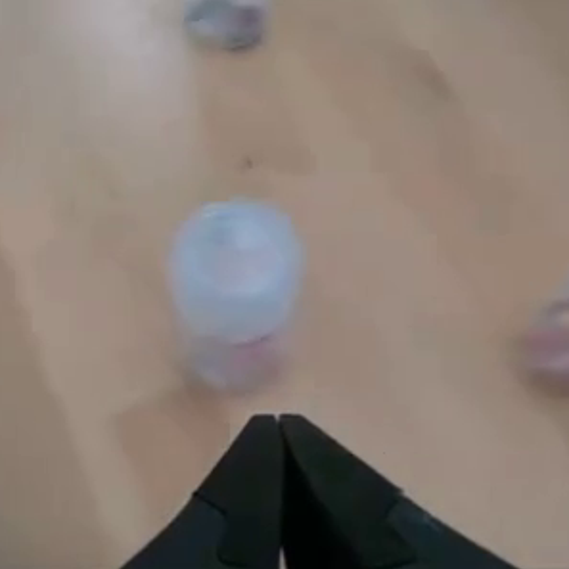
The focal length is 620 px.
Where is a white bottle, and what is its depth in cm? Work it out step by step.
Location: (236, 255)
Edge pixels: (173, 294), (295, 294)
Size in pixels = 295 - 173 = 122 px
Actual size ~ 3.1 cm
Distance from the camera = focal length * actual size / size in pixels = 620 * 3.1 / 122 = 15.8 cm
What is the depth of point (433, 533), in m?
0.066
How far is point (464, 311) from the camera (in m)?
0.217
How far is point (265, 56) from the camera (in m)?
0.267
